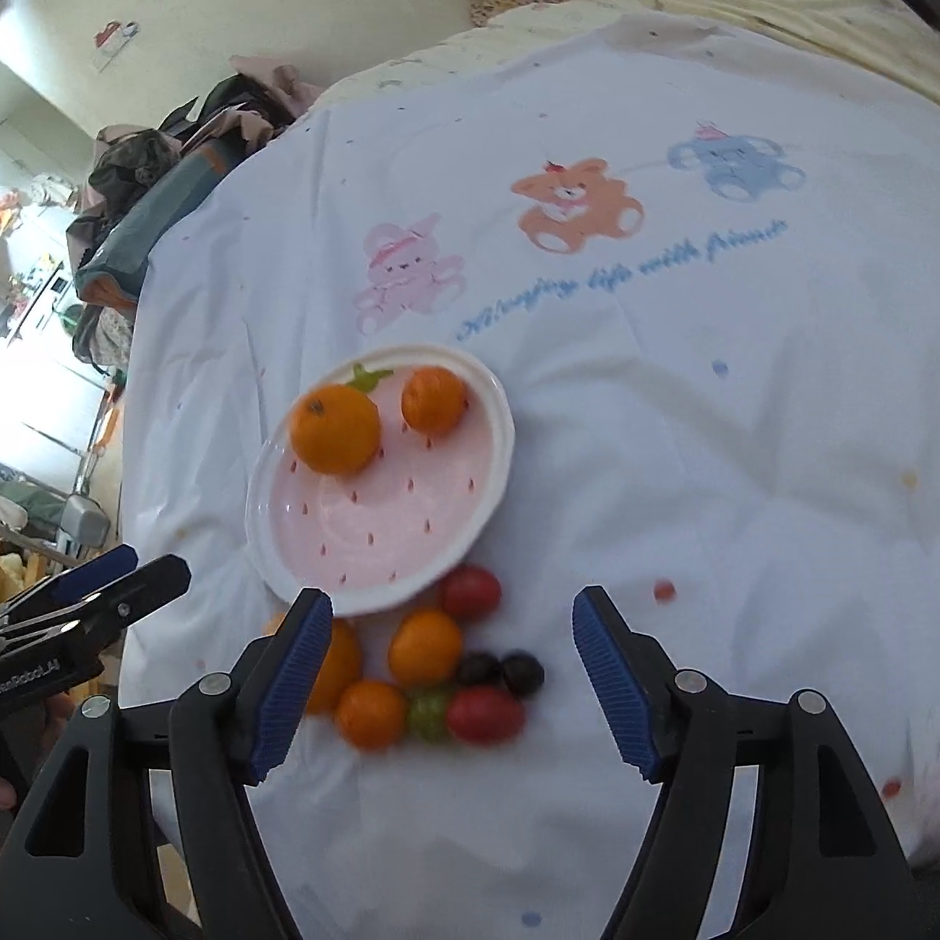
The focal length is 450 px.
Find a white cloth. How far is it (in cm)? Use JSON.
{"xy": [777, 386], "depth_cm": 19.6}
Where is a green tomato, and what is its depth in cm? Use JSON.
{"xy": [427, 706], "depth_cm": 20.3}
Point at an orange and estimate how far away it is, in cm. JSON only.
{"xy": [335, 426], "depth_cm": 27.8}
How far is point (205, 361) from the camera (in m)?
0.448
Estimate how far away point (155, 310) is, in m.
0.450
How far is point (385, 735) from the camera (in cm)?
20.2
